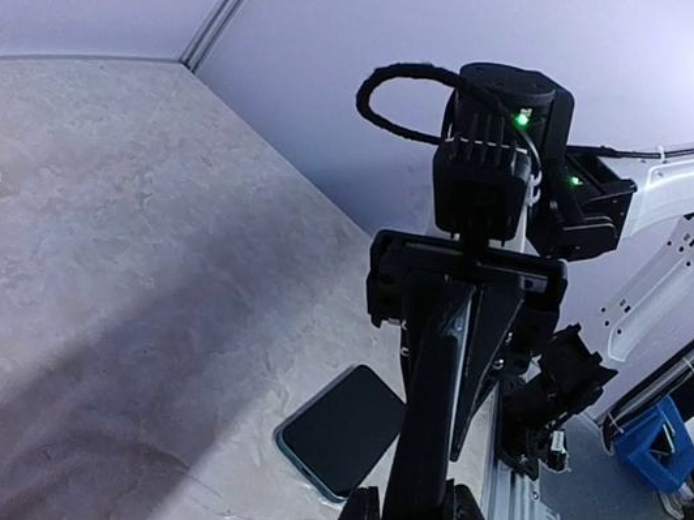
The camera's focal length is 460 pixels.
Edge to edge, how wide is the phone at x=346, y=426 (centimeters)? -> Maybe 7.4 cm.
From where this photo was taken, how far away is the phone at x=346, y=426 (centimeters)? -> Looks like 36.2 cm.
